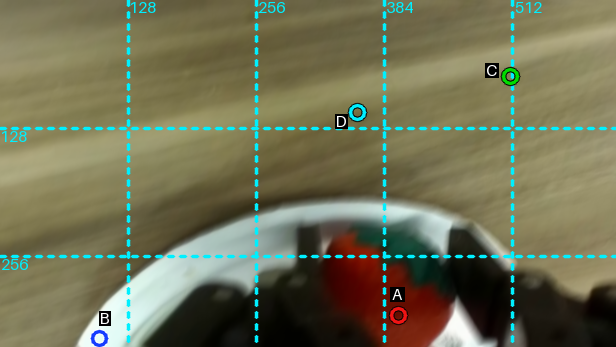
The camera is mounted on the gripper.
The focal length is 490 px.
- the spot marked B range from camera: 182 mm
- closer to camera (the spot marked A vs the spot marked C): The spot marked A
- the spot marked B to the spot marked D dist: 130 mm
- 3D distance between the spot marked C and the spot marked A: 103 mm
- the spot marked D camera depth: 180 mm
